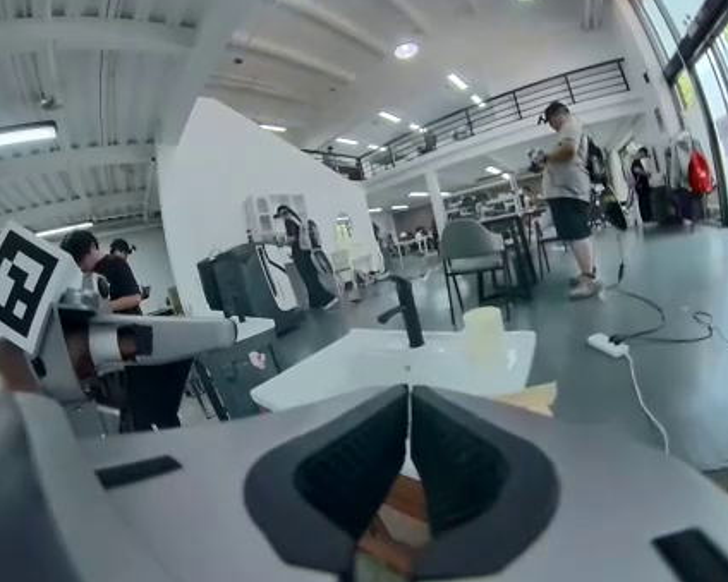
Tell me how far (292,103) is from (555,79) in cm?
801.6

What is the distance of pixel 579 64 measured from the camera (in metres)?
3.118

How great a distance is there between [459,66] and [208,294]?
7.608m

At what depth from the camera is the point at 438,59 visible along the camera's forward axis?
519.0cm

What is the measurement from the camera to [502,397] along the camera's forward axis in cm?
34.9

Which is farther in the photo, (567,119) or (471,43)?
(471,43)

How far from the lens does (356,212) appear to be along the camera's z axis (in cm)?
556.6

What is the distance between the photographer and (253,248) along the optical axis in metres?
2.750

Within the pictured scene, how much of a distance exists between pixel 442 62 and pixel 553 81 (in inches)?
121.77

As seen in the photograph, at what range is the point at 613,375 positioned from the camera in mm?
799

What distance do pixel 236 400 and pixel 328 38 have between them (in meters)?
7.987

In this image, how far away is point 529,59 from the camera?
3.800m

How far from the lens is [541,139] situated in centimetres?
438.2

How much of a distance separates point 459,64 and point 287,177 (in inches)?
216.58

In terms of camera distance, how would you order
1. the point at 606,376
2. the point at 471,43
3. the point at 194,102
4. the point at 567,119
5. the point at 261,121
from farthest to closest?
the point at 261,121 → the point at 471,43 → the point at 194,102 → the point at 567,119 → the point at 606,376

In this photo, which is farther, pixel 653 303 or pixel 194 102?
pixel 194 102

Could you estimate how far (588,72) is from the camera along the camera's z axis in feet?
10.147

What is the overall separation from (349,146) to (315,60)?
3.431 meters

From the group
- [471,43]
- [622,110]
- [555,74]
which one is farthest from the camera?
[471,43]

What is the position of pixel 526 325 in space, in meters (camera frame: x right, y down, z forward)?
(1.082, 0.259, 1.535)

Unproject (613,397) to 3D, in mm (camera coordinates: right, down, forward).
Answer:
(947, 463, 703)

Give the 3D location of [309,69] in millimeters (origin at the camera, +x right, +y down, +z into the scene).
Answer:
(-1868, -6316, 6029)

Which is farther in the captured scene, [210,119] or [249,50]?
[249,50]
